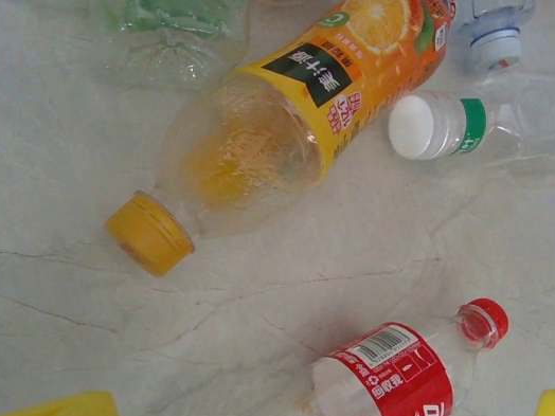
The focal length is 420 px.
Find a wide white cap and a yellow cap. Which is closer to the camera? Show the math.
Wide white cap: at (496, 50), depth ~ 28.7 cm
Yellow cap: at (143, 228), depth ~ 15.1 cm
Depths: 15.1 < 28.7
Answer: yellow cap
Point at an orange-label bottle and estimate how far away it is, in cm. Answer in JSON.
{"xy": [372, 50], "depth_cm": 19.4}
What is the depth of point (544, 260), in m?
0.372
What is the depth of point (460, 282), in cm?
30.9
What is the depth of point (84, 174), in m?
0.180
